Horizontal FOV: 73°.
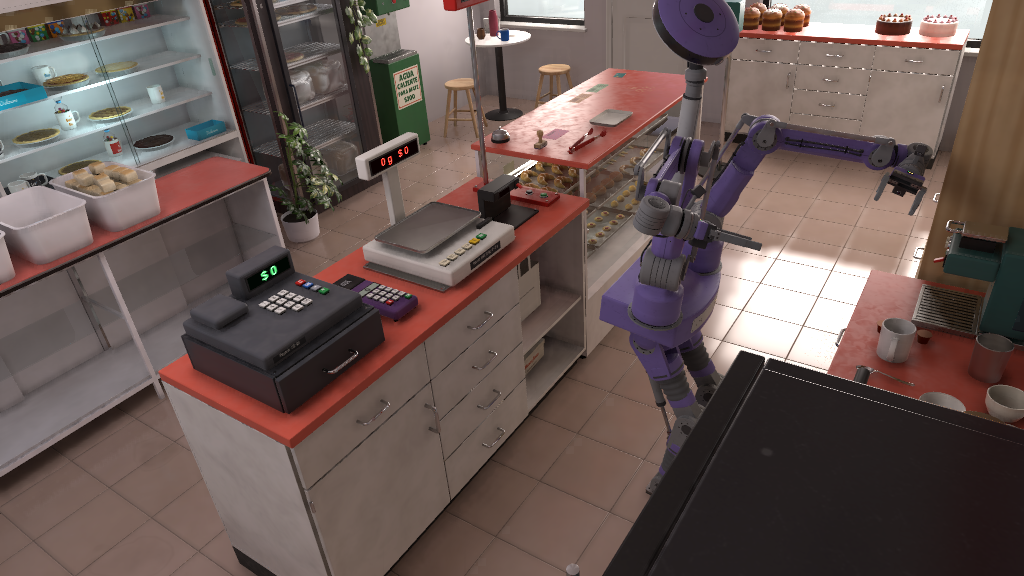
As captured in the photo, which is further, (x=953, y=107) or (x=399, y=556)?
(x=953, y=107)

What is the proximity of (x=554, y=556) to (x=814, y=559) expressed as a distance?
2.029 m

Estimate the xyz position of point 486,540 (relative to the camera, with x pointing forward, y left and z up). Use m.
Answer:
(2.518, 0.092, -0.913)

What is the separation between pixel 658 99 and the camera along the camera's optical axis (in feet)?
11.314

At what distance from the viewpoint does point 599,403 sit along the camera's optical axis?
3.101 m

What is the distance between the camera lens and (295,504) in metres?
1.940

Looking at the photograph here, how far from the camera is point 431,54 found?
21.226ft

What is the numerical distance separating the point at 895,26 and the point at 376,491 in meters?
4.638

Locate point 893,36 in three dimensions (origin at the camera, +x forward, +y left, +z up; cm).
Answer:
(473.7, -259.5, 171.1)

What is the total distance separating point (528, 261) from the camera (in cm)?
289.4

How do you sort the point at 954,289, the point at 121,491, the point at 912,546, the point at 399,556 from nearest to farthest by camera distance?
the point at 912,546, the point at 954,289, the point at 399,556, the point at 121,491

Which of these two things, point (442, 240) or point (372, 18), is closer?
point (442, 240)

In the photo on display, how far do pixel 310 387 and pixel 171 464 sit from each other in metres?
1.498

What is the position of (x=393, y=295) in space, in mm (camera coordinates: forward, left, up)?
(2232, 380, -24)

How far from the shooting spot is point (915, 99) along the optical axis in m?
4.742

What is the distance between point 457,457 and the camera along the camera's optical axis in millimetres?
2493

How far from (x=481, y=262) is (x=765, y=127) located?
1000 millimetres

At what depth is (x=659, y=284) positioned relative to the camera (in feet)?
6.671

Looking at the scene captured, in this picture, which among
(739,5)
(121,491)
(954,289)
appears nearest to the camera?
(954,289)

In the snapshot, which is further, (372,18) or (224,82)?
(372,18)

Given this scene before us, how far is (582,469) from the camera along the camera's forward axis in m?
2.776

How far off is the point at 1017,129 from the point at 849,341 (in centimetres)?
72.4

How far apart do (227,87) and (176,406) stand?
3195 millimetres
